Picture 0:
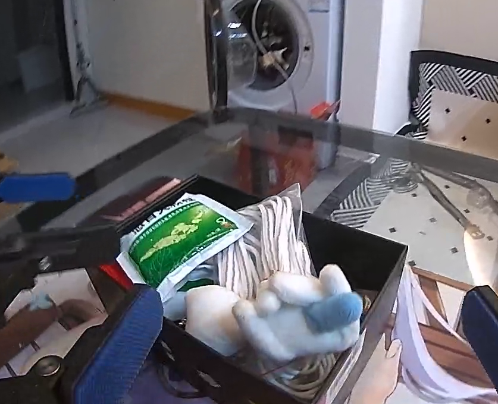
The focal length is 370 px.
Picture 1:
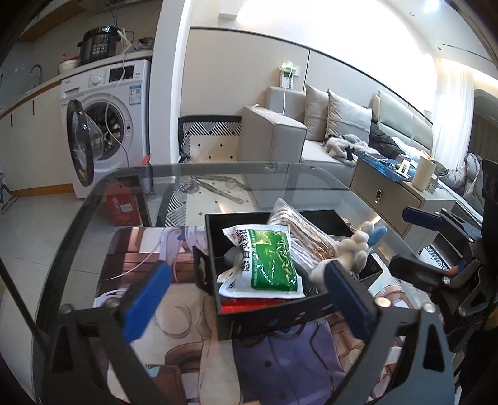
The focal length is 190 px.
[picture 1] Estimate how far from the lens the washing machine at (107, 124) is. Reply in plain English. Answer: It's roughly 2.6 feet from the lens.
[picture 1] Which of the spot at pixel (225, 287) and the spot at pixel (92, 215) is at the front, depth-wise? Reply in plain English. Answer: The nearer one is the spot at pixel (225, 287).
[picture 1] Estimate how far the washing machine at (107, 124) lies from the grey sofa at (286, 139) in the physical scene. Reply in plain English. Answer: Roughly 3.3 feet.
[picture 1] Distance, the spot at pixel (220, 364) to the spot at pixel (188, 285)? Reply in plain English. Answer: Roughly 0.3 feet in a straight line.
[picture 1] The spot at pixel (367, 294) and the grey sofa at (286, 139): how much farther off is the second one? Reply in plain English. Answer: Approximately 2.7 feet.
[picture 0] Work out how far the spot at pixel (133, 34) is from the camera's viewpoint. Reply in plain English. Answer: About 5.9 feet from the camera.
